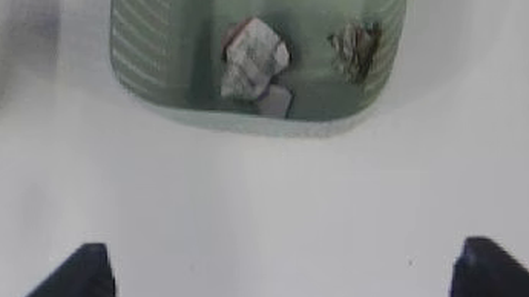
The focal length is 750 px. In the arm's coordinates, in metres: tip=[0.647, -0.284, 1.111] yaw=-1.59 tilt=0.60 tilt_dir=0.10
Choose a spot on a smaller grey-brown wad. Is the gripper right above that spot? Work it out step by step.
Smaller grey-brown wad: pixel (356, 49)
Going straight down, the gripper lands at: (310, 238)
Gap right in the picture ≈ 0.030 m
Gap up in the picture ≈ 0.114 m
Picture right, in the arm's axes = (cos(yaw), sin(yaw)) = (cos(-1.59), sin(-1.59)) = (-0.019, -1.000)
Picture up, in the arm's axes = (-sin(yaw), cos(yaw)) = (1.000, -0.019)
Move = gap right × picture right + gap up × picture up = 0.030 × (-0.019, -1.000) + 0.114 × (1.000, -0.019) = (0.113, -0.032) m
Goal = tip + move = (0.647, -0.284) + (0.113, -0.032) = (0.760, -0.316) m
Length of the move = √(0.113² + (-0.032)²) = 0.117 m
Lined up (within 0.02 m)? 0.117 ≥ 0.02, so no
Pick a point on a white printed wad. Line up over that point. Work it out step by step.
White printed wad: pixel (255, 62)
Going straight down, the gripper lands at: (310, 238)
Gap right in the picture ≈ -0.031 m
Gap up in the picture ≈ 0.103 m
Picture right, in the arm's axes = (cos(yaw), sin(yaw)) = (cos(-1.59), sin(-1.59)) = (-0.019, -1.000)
Picture up, in the arm's axes = (-sin(yaw), cos(yaw)) = (1.000, -0.019)
Move = gap right × picture right + gap up × picture up = -0.031 × (-0.019, -1.000) + 0.103 × (1.000, -0.019) = (0.104, 0.029) m
Goal = tip + move = (0.647, -0.284) + (0.104, 0.029) = (0.751, -0.255) m
Length of the move = √(0.104² + 0.029²) = 0.108 m
Lined up to begin with (within 0.02 m)? 0.108 ≥ 0.02, so no
